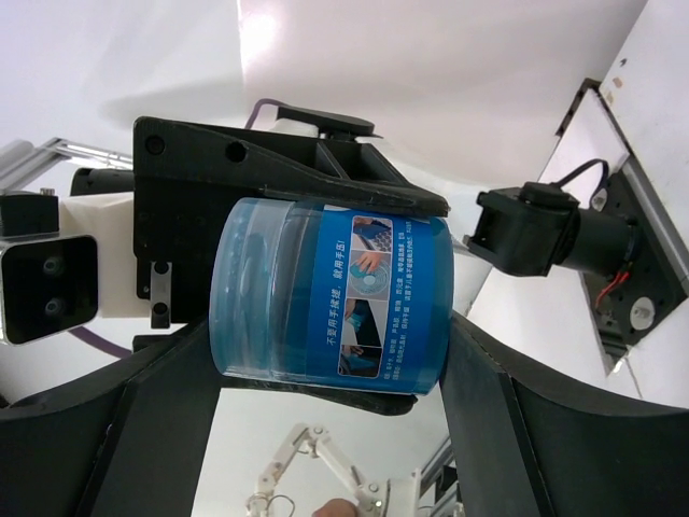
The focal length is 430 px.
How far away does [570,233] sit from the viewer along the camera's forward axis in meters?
0.401

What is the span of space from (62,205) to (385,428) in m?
1.277

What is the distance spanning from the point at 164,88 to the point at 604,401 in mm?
850

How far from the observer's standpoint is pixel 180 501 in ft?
0.342

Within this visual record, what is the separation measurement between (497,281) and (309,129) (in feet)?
1.612

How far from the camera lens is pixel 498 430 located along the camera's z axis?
3.36 inches

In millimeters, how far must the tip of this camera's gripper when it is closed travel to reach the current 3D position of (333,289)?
29

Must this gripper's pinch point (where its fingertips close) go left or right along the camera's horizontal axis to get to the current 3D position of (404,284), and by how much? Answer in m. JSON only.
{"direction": "right", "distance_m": 0.022}

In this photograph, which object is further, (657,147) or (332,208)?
(657,147)

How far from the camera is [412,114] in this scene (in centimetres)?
70.6

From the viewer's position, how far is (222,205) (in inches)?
7.40

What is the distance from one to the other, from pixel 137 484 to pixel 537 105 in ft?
2.364

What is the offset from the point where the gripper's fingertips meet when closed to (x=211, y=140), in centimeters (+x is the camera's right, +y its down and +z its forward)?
(-4.7, -6.6, 1.5)

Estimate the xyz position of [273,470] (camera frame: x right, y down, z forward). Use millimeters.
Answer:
(-183, 526, 1066)

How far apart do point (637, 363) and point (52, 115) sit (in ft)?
3.450

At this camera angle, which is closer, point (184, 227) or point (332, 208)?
point (332, 208)

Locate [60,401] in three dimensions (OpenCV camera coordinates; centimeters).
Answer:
(-4.9, 2.4, 7.2)

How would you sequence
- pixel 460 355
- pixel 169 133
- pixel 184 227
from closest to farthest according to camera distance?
pixel 460 355 → pixel 169 133 → pixel 184 227

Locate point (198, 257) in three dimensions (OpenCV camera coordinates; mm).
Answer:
(-67, -2, 192)

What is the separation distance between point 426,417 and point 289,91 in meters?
1.000

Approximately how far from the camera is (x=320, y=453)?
108.2 centimetres

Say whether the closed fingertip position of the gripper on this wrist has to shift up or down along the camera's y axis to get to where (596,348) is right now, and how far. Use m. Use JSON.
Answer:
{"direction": "down", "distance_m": 0.071}

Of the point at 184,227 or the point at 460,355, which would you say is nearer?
the point at 460,355

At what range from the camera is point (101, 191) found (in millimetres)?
239

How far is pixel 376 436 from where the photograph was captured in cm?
134.1

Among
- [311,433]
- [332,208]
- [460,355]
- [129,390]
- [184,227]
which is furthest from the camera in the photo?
[311,433]

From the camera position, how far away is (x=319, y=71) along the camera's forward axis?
68.4cm
